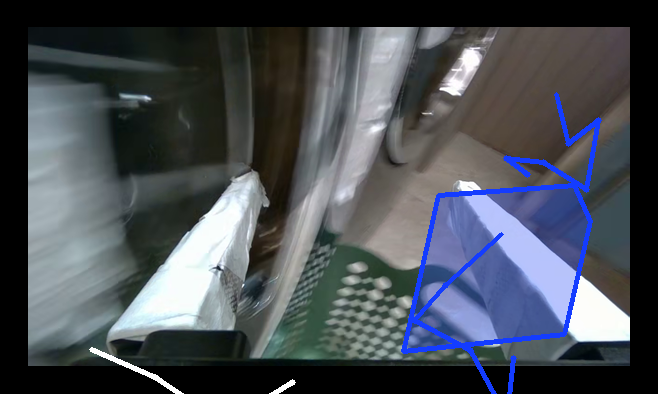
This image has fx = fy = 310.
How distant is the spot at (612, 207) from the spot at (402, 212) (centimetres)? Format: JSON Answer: {"estimate_cm": 52.5}
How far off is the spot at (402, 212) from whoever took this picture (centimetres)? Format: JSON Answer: {"estimate_cm": 96.9}
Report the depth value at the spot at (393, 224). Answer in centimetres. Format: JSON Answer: {"estimate_cm": 93.1}
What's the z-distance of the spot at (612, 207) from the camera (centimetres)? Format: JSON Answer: {"estimate_cm": 76.4}
